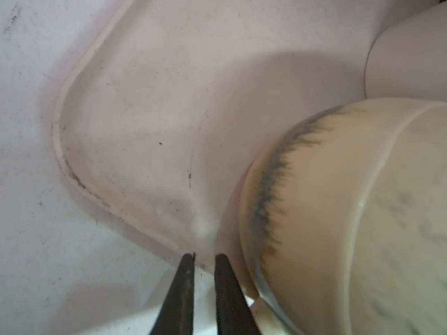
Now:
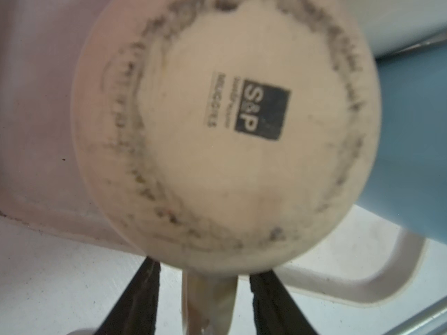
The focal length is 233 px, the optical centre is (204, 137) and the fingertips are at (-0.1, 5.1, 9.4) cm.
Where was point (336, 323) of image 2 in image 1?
out of view
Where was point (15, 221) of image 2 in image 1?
[94, 197]
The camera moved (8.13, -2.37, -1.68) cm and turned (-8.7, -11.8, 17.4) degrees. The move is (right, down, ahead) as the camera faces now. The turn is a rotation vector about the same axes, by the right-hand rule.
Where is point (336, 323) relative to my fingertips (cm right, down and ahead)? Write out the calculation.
Same point in image 1: out of view, so can't triangulate
Depth by eye ≈ 15.8 cm
Right of the camera ≈ 9.0 cm
Down from the camera ≈ 11.8 cm
From the fingertips = (right, down, depth) - fingertips = (9.0, 11.8, 15.8) - (-0.1, 5.1, 9.4) = (9.1, 6.7, 6.4) cm
Would closing now pinch that exact spot? no
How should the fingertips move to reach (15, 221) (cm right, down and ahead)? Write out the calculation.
Same point in image 1: (94, 197)
Lens distortion: small
With the camera's turn undone = (94, 197) rotated by (8.7, 11.8, -17.4) degrees = (165, 178)
Disparity in x = 165 - 15 = 150 px
Pixels from centre = 165 - 204 = -39 px
Depth = (focal length * move right - pixels from centre * move ahead) / disparity = (233 * 8.13 - (-39) * (-1.68)) / 150 = (1894.29 - 65.52) / 150 = 1828.77 / 150 = 12.2 cm
Right of the camera ≈ -9.9 cm
Down from the camera ≈ 4.1 cm
From the fingertips = (right, down, depth) - fingertips = (-9.9, 4.1, 12.2) - (-0.1, 5.1, 9.4) = (-9.8, -1.0, 2.8) cm
Would closing now pinch that exact spot? no
